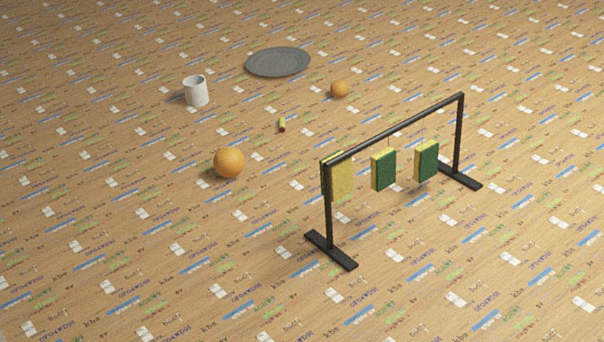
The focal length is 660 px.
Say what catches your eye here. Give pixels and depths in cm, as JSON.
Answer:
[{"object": "plate", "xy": [278, 61], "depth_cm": 228.1}, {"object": "mug", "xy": [196, 90], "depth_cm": 204.0}, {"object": "sponge", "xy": [426, 161], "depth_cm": 158.6}]

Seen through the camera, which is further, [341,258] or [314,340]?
[341,258]

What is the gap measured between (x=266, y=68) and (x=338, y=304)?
1.095 m

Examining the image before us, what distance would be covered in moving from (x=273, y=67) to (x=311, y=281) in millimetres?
1016

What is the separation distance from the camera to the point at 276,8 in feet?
8.755

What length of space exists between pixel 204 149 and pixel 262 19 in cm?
90.1

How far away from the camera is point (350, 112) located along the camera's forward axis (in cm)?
198.8

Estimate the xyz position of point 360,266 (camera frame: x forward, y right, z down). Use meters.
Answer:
(1.462, 0.129, 0.211)

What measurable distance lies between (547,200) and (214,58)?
126.8 cm

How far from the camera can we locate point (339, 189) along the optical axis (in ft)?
4.663

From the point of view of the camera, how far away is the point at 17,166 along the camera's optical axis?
1.875m

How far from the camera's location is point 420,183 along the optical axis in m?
1.613

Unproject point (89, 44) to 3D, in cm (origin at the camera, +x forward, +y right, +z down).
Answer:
(251.3, -80.9, -48.1)

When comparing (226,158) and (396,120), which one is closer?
(226,158)

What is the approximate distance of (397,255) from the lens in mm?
1481

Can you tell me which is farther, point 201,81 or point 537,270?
point 201,81

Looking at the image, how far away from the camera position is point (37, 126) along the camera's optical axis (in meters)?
2.046

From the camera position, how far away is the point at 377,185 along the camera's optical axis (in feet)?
4.821
